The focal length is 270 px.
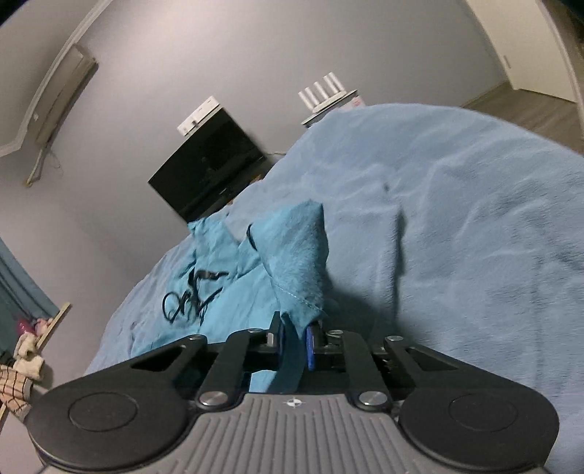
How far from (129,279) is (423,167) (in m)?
2.669

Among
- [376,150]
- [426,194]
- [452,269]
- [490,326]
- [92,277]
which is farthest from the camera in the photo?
[92,277]

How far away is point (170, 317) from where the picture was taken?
596 millimetres

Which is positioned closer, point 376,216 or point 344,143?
point 376,216

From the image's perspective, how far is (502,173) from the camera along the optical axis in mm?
250

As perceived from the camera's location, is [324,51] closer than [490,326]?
No

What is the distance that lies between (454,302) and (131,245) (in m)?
2.490

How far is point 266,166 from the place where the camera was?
67.77 inches

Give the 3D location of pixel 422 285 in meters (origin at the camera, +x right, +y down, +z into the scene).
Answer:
(0.136, 0.033, 0.264)

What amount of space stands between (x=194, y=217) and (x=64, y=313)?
1366 mm

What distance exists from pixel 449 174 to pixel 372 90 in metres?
1.538

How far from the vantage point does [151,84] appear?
1.490m

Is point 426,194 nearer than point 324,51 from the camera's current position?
Yes

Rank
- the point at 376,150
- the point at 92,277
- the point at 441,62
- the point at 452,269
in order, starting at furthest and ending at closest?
the point at 92,277 → the point at 441,62 → the point at 376,150 → the point at 452,269

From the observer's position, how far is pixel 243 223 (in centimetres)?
79.9

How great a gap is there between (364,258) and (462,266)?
0.425 ft

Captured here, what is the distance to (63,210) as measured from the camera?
76.31 inches

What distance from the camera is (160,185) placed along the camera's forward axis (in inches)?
66.92

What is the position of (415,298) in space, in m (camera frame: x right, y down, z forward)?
(0.126, 0.045, 0.259)

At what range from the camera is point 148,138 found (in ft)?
5.575

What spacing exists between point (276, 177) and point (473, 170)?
632mm

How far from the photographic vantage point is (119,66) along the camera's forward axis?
1381mm

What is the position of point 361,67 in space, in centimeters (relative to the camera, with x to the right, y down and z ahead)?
(44.3, -121.5, 142.1)
